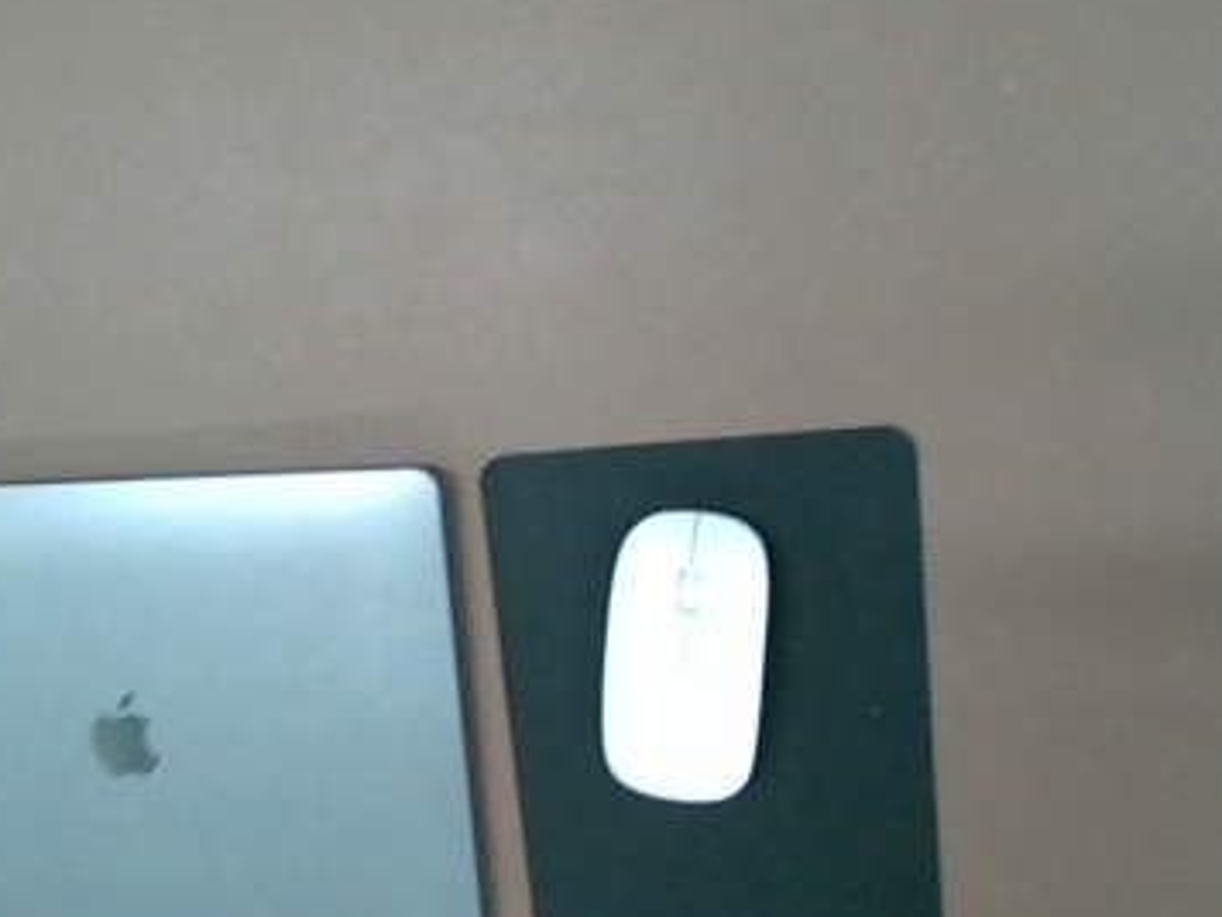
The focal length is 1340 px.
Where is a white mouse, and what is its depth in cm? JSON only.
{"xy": [688, 585], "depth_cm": 49.4}
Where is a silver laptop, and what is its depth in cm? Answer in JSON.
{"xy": [149, 716], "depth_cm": 55.9}
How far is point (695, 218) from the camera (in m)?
0.479
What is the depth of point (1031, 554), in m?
0.479
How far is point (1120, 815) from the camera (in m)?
0.491
